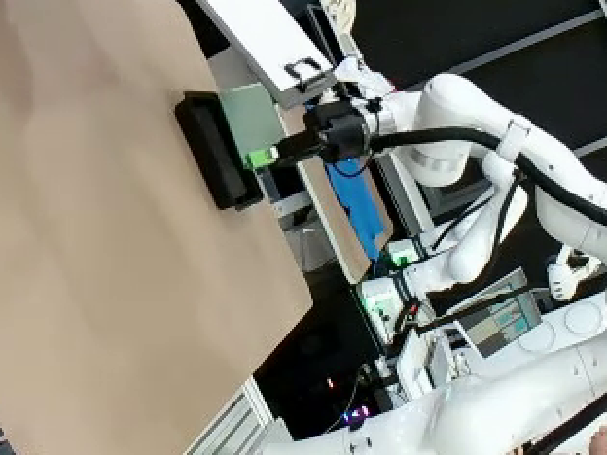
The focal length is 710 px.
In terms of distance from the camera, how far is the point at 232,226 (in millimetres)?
1039

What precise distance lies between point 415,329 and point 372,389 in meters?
0.350

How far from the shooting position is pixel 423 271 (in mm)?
2155

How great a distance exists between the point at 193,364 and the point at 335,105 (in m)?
0.474

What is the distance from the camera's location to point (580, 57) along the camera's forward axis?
457.8 centimetres

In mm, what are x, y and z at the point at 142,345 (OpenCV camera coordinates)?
(-160, 113, 680)

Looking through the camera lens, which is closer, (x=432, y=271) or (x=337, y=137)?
(x=337, y=137)

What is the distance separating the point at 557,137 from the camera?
4702 mm

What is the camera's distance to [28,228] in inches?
23.01

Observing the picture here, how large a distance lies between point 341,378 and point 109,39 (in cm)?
157.8

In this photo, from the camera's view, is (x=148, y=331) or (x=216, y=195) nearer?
(x=148, y=331)

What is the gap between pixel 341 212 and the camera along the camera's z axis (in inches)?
90.48

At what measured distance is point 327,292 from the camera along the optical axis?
85.07 inches

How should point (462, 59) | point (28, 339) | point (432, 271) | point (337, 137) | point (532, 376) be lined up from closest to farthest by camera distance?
point (28, 339), point (532, 376), point (337, 137), point (432, 271), point (462, 59)

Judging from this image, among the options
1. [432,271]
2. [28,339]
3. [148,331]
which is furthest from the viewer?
[432,271]

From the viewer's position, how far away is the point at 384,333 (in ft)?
7.185

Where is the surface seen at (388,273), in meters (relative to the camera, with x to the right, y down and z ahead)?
(0.290, 0.157, 2.416)

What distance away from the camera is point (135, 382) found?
0.639 m

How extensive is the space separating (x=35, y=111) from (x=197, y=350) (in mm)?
314

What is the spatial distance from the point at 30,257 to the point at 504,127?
2.356 ft

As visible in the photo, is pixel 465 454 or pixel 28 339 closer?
pixel 28 339

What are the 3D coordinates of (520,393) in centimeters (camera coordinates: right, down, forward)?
(30.2, 23.4, 93.8)

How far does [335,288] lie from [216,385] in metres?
1.386
